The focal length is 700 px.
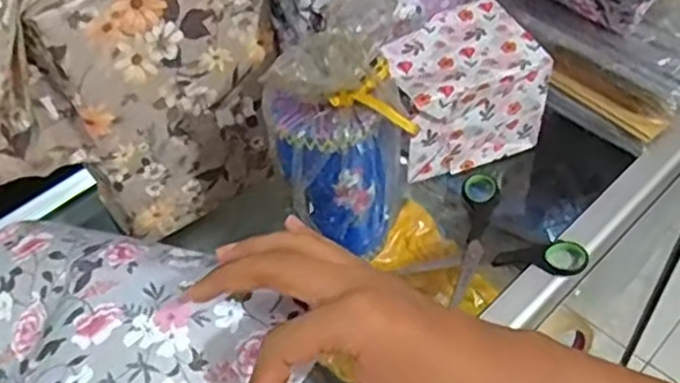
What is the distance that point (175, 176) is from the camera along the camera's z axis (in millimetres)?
556

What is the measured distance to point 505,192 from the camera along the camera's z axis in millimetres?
711

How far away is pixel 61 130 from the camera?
49.6 centimetres

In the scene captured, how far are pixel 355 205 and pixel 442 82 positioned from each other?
129mm

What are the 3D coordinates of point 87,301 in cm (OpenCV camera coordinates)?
(-15.1, 6.6, 43.1)

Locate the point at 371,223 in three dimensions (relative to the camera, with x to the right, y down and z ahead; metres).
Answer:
(0.024, 0.024, 0.516)

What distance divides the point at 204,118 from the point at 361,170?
0.134 metres

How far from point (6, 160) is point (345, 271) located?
264 mm

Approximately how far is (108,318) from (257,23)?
0.771 feet

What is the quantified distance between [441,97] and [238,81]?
0.154m

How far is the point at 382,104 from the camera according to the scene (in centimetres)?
45.1

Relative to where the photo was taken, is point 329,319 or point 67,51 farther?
point 67,51

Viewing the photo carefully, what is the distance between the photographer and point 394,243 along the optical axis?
0.782m

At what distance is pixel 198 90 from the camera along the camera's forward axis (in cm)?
52.1

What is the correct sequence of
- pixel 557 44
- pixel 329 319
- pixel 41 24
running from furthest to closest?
pixel 557 44 → pixel 41 24 → pixel 329 319

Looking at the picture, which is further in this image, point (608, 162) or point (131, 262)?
point (608, 162)

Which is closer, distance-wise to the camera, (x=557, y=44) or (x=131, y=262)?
(x=131, y=262)

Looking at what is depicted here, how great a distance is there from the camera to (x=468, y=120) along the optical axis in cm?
58.0

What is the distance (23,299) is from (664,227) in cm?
74.6

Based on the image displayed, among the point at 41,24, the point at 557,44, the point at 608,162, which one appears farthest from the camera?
the point at 608,162

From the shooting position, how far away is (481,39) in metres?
0.585

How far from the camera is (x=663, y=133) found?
1.953 ft

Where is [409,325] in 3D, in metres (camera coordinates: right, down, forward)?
(0.033, 0.064, 0.328)
